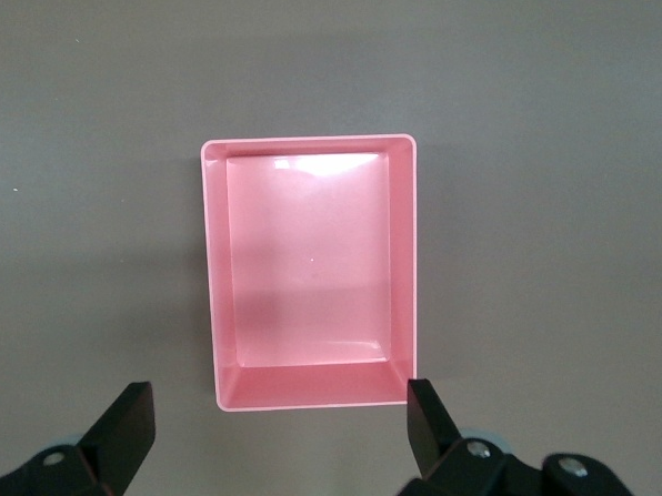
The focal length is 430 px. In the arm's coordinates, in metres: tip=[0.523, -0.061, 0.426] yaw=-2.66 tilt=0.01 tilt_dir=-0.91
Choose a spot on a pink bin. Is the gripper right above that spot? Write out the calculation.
Pink bin: pixel (310, 215)
Going straight down, the gripper lands at: (298, 242)
Error right in the image ≈ 0.016 m
Error up in the image ≈ 0.037 m
Image right, in the arm's axes = (cos(yaw), sin(yaw)) = (cos(-2.66), sin(-2.66)) = (-0.886, -0.463)
Image up, in the arm's axes = (-sin(yaw), cos(yaw)) = (0.463, -0.886)
Move = error right · image right + error up · image up = 0.016 · (-0.886, -0.463) + 0.037 · (0.463, -0.886) = (0.003, -0.040) m
New position = tip + move = (0.523, -0.061) + (0.003, -0.040) = (0.526, -0.101) m
Distance to move = √(0.003² + (-0.040)²) = 0.040 m
Lined up (within 0.02 m)? 0.040 ≥ 0.02, so no
